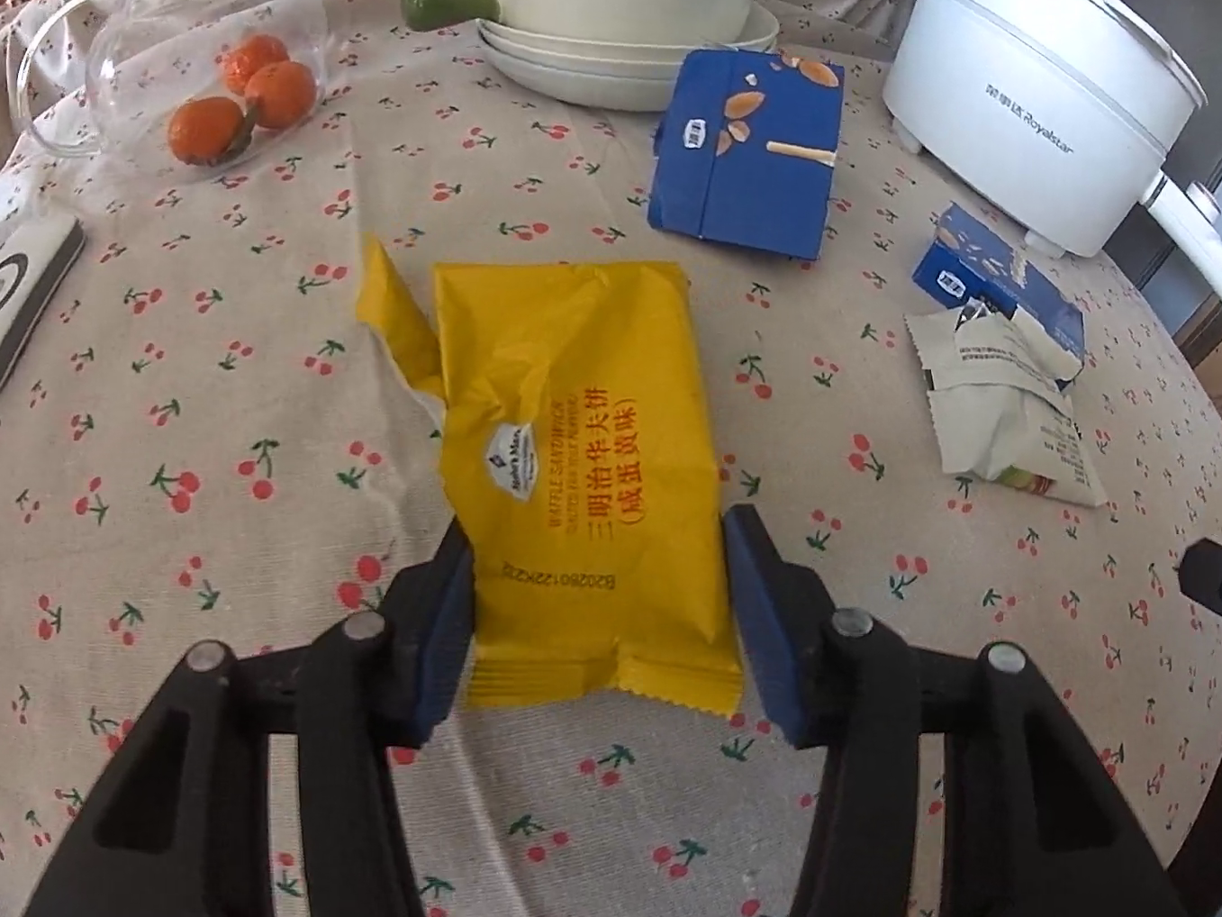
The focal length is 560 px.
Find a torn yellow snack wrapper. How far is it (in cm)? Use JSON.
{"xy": [581, 474], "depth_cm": 12.3}
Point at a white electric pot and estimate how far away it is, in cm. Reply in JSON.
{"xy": [1026, 76], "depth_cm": 21.4}
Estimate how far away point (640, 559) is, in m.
0.112
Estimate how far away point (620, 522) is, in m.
0.117
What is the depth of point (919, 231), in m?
0.244
